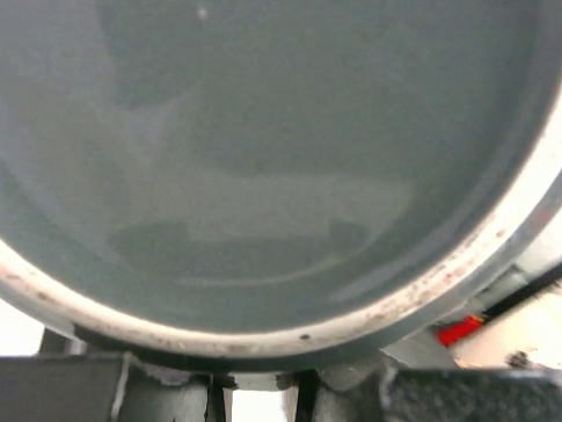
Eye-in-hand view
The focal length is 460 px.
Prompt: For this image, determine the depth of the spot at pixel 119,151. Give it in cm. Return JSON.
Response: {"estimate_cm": 6.6}

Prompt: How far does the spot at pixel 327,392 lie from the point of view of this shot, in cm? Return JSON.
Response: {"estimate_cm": 3.3}

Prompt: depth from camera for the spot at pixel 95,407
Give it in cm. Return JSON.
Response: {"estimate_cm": 3.2}

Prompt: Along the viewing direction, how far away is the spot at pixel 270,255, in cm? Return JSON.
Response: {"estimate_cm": 6.9}

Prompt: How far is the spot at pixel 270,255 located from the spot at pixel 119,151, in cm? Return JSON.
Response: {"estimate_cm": 2.7}

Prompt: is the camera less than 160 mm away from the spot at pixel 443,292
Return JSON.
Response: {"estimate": true}

